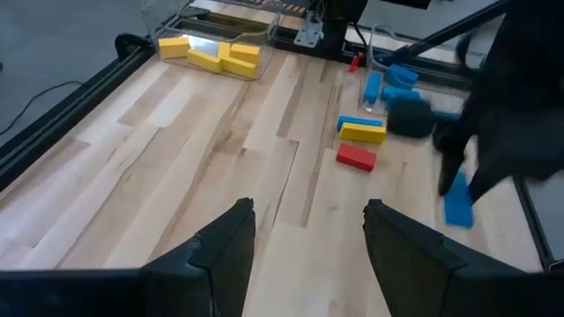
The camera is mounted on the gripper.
Q1. If this photo were mirrored horizontally, which would appear on the right, the blue block @ (459, 217) or the red block @ (353, 155)?
A1. The red block

Q2. If I want to set a napkin beside the blue block @ (459, 217) on the side away from the red block @ (353, 155), which side of the blue block @ (459, 217) is that in the image, right or left?
A2. Right

Q3. If the arm drove the camera straight at either of the red block @ (353, 155) or the blue block @ (459, 217) at the same speed, which would leave less time to stop before impact?
A3. The blue block

Q4. If someone wants to set a spoon beside the yellow block @ (357, 132) on the same side as the gripper, which side, left or right, in the camera's view should they use?
A4. Left

